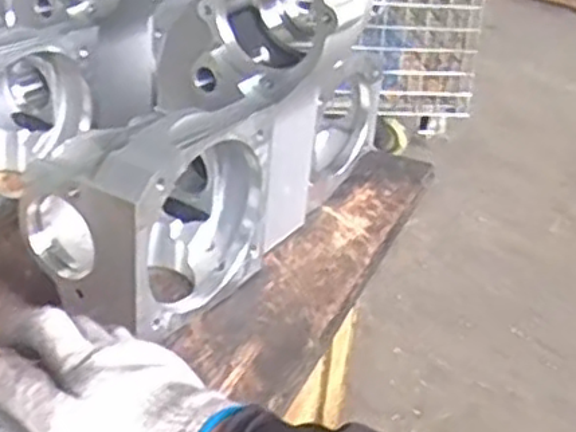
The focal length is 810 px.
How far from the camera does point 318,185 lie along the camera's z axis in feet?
3.078

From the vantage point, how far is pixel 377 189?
1.003 metres

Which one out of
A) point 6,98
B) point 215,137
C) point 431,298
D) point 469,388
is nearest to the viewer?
point 215,137

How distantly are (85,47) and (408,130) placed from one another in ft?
4.439

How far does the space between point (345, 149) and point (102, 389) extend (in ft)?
2.070

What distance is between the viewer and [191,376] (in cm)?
46.7

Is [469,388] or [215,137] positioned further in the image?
[469,388]

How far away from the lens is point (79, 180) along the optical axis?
65.7 cm

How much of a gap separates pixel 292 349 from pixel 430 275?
1.028m

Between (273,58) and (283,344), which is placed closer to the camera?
(283,344)

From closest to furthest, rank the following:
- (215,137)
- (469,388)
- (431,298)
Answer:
1. (215,137)
2. (469,388)
3. (431,298)

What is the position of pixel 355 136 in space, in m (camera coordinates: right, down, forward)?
(0.083, -0.099, 0.997)

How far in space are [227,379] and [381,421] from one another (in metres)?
0.723

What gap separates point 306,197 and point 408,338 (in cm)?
70.9

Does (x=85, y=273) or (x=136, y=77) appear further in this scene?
(x=136, y=77)

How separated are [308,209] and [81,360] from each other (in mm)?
507

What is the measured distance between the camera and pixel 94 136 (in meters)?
0.746

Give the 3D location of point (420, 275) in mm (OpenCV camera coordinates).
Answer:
(281, 126, 1718)

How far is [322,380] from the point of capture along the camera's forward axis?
1.198 meters

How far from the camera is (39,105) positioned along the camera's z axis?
977 mm

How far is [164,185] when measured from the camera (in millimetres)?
641

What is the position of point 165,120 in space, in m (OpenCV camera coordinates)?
(-0.104, -0.082, 0.687)

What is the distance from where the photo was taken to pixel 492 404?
1.414m
